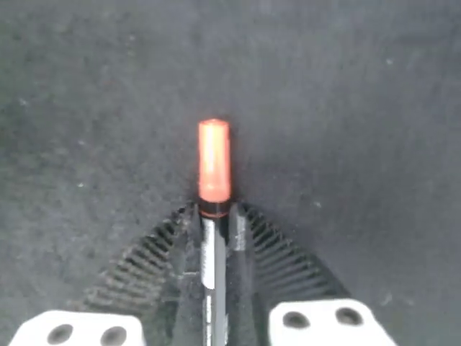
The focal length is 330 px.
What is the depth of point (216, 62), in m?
0.101
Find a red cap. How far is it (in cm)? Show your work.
Position in the image: (215, 159)
Edge pixels: (215, 118), (215, 202)
Size in pixels = 202 − 118 = 84 px
True size ≈ 2.7 cm
Distance = focal length × true size ÷ size in pixels = 330 × 2.7 ÷ 84 = 10.6 cm
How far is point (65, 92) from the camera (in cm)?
10.2
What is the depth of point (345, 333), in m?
0.072
